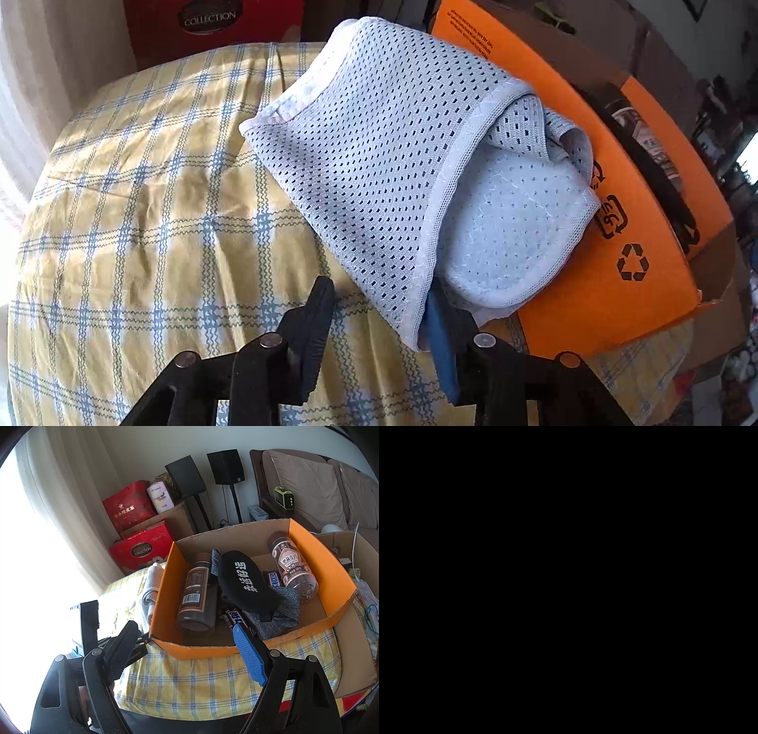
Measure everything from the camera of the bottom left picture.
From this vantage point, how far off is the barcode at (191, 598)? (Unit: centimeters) about 22.7 cm
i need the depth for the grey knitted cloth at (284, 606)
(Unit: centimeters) about 17.9 cm
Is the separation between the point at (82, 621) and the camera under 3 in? no
